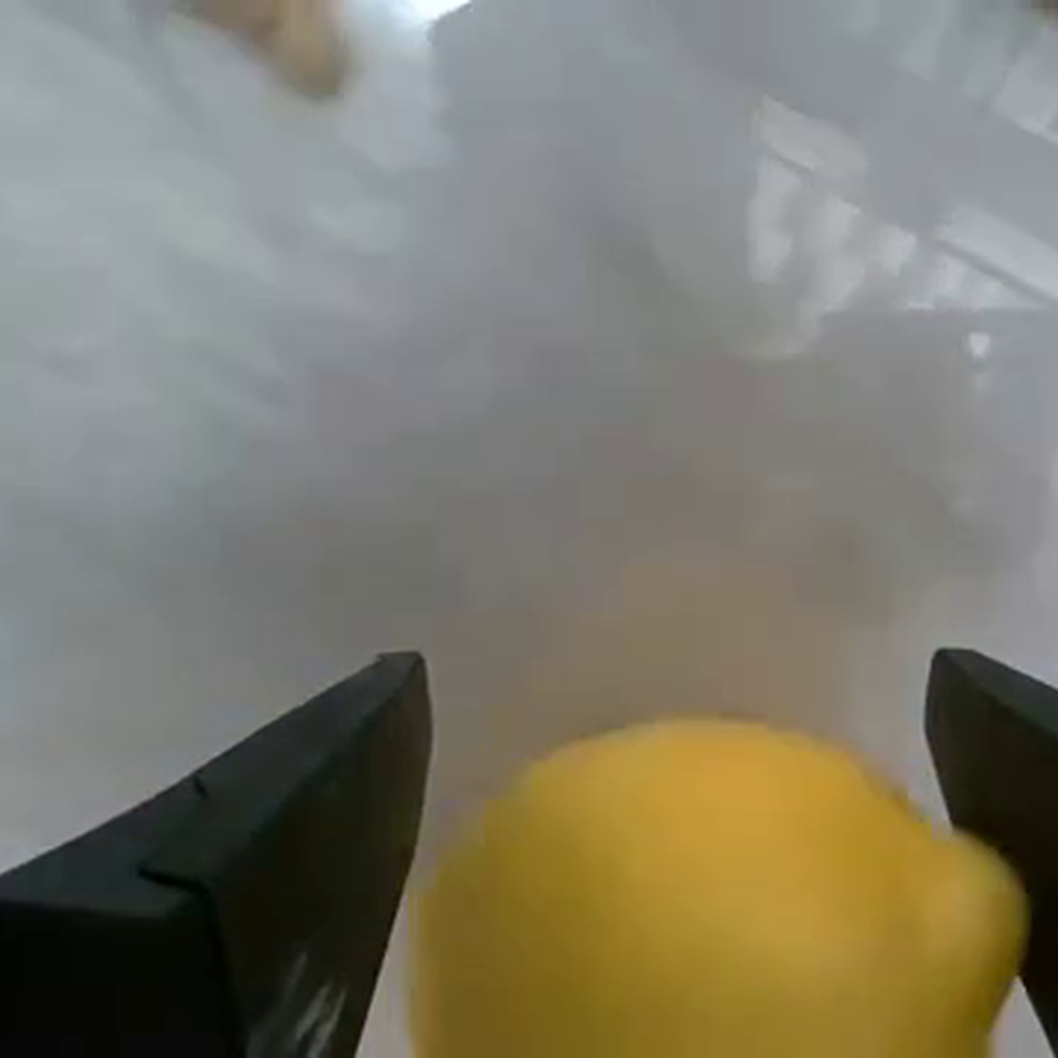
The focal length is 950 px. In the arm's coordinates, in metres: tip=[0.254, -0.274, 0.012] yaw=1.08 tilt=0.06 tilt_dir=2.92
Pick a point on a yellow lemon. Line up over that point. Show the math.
Yellow lemon: pixel (712, 889)
Where the gripper would land: (680, 694)
Error right in the image ≈ 0.001 m
Error up in the image ≈ -0.008 m
Image right, in the arm's axes = (cos(yaw), sin(yaw)) = (cos(1.08), sin(1.08)) = (0.471, 0.882)
Image up, in the arm's axes = (-sin(yaw), cos(yaw)) = (-0.882, 0.471)
Move = error right * image right + error up * image up = 0.001 * (0.471, 0.882) + (-0.008) * (-0.882, 0.471) = (0.008, -0.003) m
Goal = tip + move = (0.254, -0.274) + (0.008, -0.003) = (0.262, -0.277) m
Distance to move = sqrt(0.008^2 + (-0.003)^2) = 0.009 m
Lined up before the move (within 0.02 m)? 0.009 < 0.02, so yes
